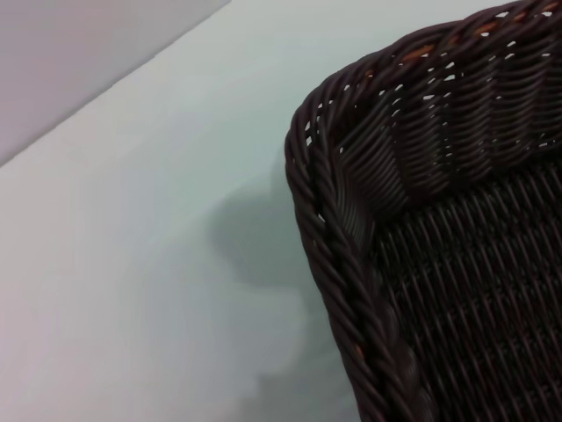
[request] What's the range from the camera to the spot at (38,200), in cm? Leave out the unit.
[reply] 41
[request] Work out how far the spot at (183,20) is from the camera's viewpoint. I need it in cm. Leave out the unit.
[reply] 42
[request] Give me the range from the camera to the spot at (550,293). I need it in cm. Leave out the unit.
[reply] 31
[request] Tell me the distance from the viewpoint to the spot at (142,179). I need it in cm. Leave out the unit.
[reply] 40
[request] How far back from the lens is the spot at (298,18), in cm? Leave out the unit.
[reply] 42
